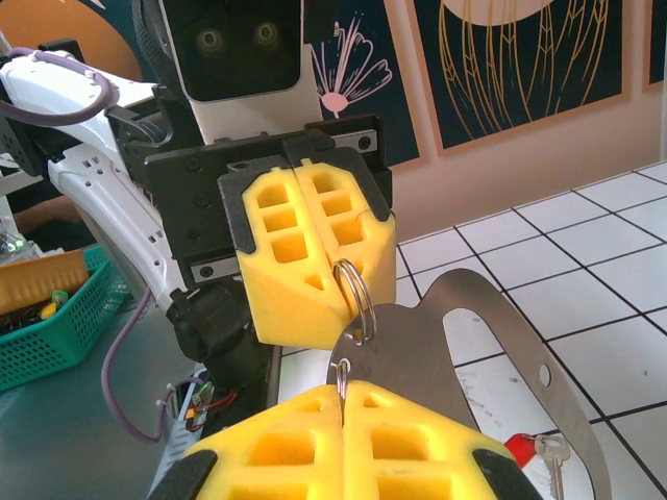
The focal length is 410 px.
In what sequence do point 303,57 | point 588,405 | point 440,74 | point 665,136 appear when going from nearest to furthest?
point 303,57 < point 588,405 < point 440,74 < point 665,136

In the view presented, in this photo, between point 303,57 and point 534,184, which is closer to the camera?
point 303,57

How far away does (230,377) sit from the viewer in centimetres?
47.9

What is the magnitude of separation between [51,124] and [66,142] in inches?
2.59

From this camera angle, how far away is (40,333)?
2.040 feet

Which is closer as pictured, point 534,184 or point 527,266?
point 527,266

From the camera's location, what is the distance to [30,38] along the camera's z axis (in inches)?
24.13

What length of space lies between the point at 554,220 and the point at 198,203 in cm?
59.9

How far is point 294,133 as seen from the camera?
6.42 inches

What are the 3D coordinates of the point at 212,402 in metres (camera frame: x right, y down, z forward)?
(-0.144, 0.176, 0.486)

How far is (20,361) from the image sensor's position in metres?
0.65

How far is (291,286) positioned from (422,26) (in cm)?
65.1

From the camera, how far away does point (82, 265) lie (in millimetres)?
753

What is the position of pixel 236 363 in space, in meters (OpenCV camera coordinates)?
(-0.112, 0.126, 0.474)

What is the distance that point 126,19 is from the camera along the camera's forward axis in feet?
1.98

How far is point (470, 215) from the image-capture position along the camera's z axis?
75.9 centimetres

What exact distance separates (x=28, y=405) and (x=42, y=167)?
0.42 m
